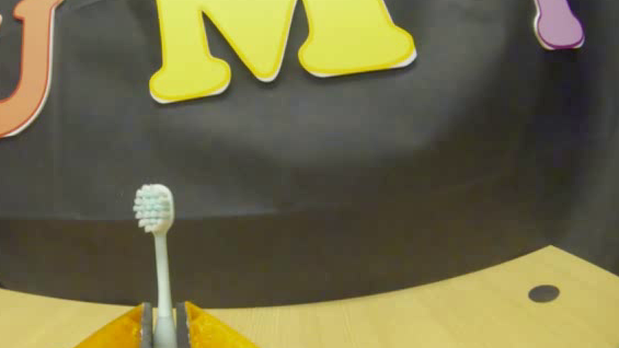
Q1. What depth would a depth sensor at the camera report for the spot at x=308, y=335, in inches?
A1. 16.9 inches

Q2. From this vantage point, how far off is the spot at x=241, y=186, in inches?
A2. 17.6 inches

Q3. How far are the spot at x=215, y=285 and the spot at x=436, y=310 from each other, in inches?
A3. 13.0 inches

